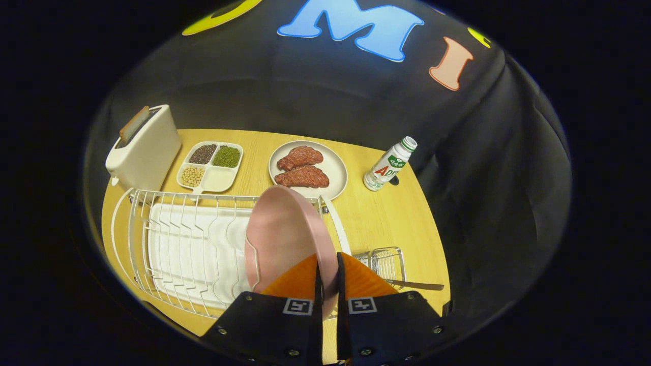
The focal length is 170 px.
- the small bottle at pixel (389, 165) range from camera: 38 cm
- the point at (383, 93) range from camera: 40 cm
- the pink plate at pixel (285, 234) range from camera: 20 cm
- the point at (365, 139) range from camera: 59 cm
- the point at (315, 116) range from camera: 46 cm
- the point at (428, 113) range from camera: 48 cm
